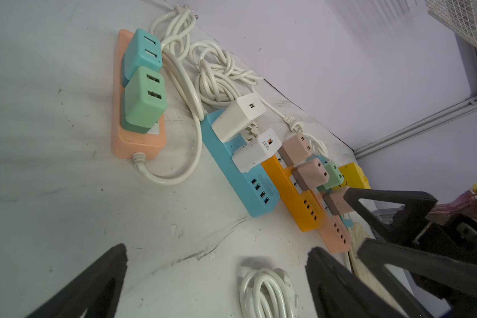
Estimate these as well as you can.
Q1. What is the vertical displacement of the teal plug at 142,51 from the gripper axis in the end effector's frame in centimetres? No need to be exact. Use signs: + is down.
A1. -9

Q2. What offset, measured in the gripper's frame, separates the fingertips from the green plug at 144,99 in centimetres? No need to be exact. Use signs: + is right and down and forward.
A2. [-6, -5, 10]

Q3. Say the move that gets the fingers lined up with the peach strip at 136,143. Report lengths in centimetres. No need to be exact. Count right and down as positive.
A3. [-8, -1]

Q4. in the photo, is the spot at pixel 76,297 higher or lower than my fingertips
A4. lower

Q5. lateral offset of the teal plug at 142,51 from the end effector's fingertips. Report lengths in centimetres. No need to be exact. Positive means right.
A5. -7

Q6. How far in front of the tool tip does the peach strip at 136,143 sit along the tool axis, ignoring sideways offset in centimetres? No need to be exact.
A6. 11

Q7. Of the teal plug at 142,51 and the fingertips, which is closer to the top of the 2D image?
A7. the teal plug at 142,51

